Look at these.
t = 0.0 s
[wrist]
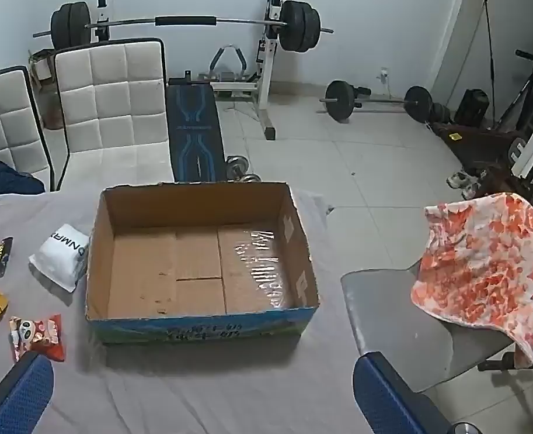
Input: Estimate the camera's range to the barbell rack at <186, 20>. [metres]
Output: 1.76
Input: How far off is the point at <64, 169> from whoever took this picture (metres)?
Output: 1.18
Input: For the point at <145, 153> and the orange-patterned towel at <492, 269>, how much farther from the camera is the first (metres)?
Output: 0.43
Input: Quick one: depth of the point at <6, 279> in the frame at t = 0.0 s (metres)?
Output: 0.54
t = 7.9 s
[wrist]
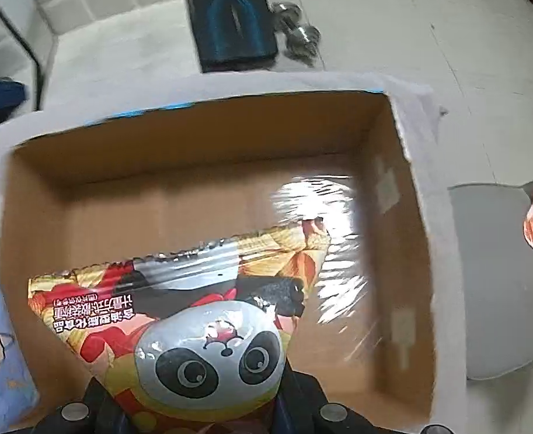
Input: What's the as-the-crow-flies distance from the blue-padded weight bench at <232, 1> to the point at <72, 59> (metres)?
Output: 0.70
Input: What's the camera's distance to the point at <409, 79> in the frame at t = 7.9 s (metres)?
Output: 1.29
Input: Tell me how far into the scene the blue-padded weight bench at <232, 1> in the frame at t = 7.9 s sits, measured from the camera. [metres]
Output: 1.22
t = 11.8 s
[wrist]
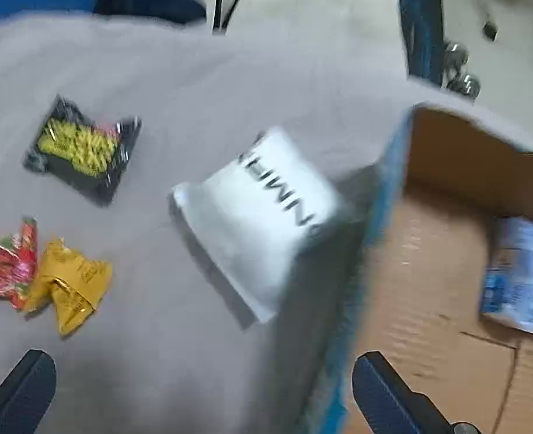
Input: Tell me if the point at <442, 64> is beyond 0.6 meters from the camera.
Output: Yes
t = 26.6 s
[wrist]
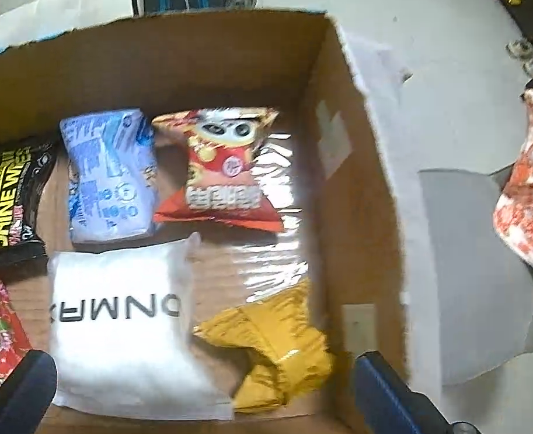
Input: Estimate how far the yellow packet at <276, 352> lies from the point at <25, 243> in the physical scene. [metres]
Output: 0.18
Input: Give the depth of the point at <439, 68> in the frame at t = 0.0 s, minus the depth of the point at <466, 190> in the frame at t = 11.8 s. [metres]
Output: 2.30
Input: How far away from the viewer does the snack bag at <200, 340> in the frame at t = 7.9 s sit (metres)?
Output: 0.08
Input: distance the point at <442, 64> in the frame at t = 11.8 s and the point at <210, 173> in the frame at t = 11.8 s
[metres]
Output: 1.19
